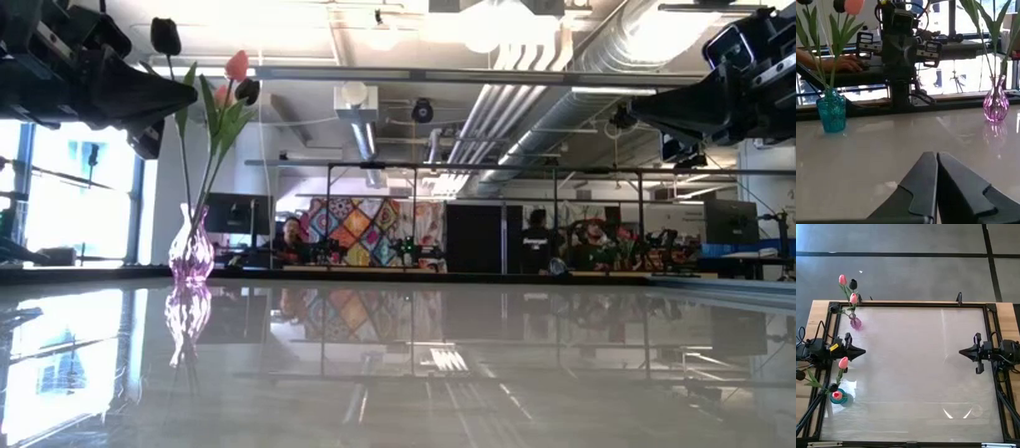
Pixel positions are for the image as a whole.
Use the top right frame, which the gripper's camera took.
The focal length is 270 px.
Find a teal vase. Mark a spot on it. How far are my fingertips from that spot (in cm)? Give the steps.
Where the fingertips would meet: pixel (940, 162), depth ≈ 10.9 cm
Teal vase: pixel (831, 113), depth ≈ 64.2 cm
Forward = object depth − fingertip depth = 64.2 − 10.9 = 53.3 cm
Right of the fingertips ≈ -21.0 cm
Down from the fingertips ≈ -2.6 cm
Total distance = √(forward² + right² + down²) = √(53.3² + (-21.0)² + (-2.6)²) = 57.3 cm
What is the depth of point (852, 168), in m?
0.481
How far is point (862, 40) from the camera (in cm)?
57.6
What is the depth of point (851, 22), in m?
0.543
